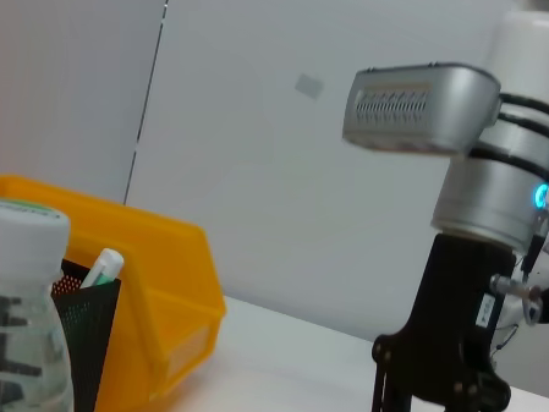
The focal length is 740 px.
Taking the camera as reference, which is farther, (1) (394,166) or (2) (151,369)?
(1) (394,166)

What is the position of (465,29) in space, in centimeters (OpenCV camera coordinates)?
(20.6, -19.2, 82.5)

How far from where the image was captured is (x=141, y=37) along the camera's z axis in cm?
85.9

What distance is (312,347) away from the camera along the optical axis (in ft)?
2.545

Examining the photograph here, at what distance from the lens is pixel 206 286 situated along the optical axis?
0.597 meters

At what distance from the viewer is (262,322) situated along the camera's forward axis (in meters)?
0.825

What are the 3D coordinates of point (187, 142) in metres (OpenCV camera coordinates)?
(-0.107, -0.078, 0.909)

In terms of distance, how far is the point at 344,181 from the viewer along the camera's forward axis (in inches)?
34.24

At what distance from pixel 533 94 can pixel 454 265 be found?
4.67 inches

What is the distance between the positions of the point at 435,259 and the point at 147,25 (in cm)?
52.3

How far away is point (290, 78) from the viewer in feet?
2.865

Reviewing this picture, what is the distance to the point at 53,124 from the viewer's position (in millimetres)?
729

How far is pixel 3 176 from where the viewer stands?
617mm

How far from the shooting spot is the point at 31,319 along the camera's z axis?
22.0cm

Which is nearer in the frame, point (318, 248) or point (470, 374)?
point (470, 374)

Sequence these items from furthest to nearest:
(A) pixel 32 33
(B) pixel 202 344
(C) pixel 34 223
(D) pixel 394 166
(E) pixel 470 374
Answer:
(D) pixel 394 166 → (A) pixel 32 33 → (B) pixel 202 344 → (E) pixel 470 374 → (C) pixel 34 223

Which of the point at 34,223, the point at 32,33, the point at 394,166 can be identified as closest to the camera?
the point at 34,223

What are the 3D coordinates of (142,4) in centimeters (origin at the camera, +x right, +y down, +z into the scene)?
(-15.1, -23.1, 84.2)

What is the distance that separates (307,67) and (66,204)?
366 mm

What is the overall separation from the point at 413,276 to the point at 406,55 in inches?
9.83

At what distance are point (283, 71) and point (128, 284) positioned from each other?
0.470 metres

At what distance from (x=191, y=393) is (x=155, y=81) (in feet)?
1.477

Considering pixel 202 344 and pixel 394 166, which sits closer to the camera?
pixel 202 344
